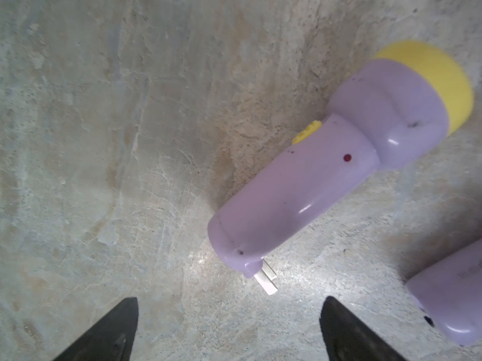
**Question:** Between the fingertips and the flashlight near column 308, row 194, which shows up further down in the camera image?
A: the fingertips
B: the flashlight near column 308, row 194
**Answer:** A: the fingertips

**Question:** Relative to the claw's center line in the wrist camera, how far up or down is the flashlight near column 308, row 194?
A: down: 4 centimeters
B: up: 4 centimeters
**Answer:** B: up: 4 centimeters

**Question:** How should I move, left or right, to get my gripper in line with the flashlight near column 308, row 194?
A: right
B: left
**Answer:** A: right

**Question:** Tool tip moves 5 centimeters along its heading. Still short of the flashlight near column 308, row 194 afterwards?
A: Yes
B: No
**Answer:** B: No

